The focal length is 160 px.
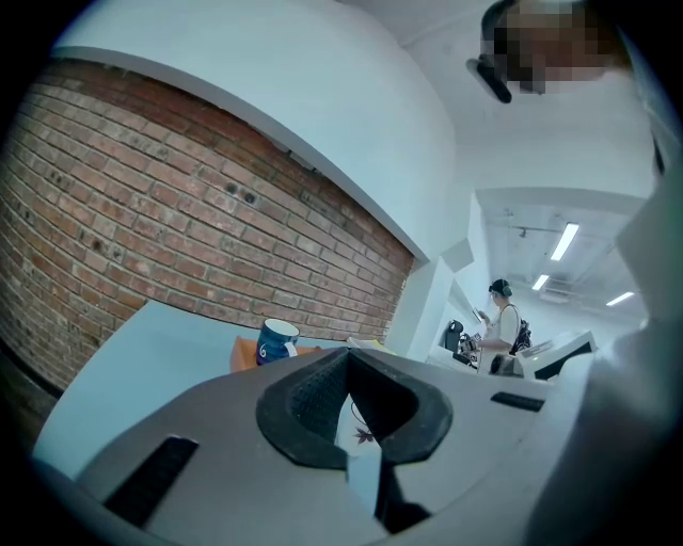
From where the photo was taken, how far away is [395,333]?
3.390 feet

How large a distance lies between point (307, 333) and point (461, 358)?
146.5 cm

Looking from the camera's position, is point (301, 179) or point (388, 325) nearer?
point (301, 179)

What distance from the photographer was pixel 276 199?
1.746ft

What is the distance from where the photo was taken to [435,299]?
1044mm

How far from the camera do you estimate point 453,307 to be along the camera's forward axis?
2000 mm

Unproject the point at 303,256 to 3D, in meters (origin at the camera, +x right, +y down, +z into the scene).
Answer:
(-0.159, -0.060, 0.630)

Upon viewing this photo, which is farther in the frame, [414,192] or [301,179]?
[414,192]

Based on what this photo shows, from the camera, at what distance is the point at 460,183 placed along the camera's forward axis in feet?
3.375

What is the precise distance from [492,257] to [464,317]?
1.832 metres

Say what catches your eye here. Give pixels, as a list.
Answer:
- white cup (362, 432)
- person (501, 320)

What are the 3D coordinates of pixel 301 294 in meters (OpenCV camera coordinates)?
(-0.173, 0.096, 0.648)

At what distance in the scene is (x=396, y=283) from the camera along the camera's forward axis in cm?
104.1

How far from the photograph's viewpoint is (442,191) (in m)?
1.024

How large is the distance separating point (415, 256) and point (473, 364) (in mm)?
1161

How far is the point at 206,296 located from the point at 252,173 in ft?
1.469

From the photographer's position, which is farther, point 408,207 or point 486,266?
point 486,266

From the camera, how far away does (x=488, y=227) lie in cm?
235.2
